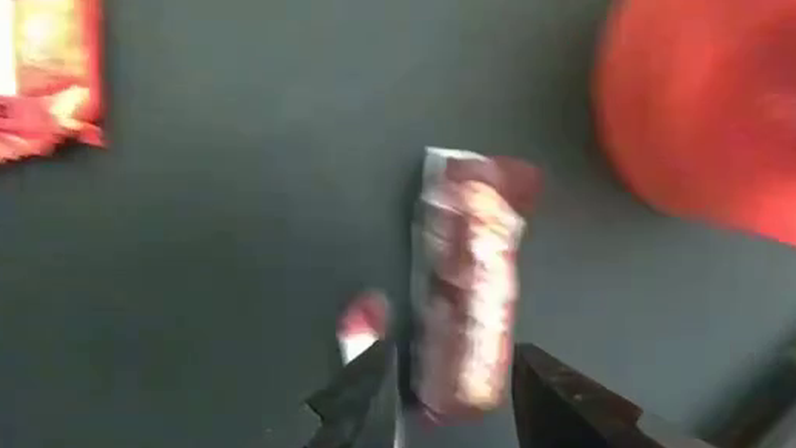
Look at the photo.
The gripper should point straight at the red packet at pixel (6,46). How far must it move in each in-plane direction?
Options: right: 10.8 cm; down: 6.5 cm | left: 10.8 cm; up: 6.5 cm | right: 10.8 cm; up: 6.5 cm | left: 10.8 cm; down: 6.5 cm
Answer: left: 10.8 cm; up: 6.5 cm
What forward advance puts the fingertips level with the red packet at pixel (6,46)?
Options: 2.2 cm | 3.5 cm
Answer: 3.5 cm
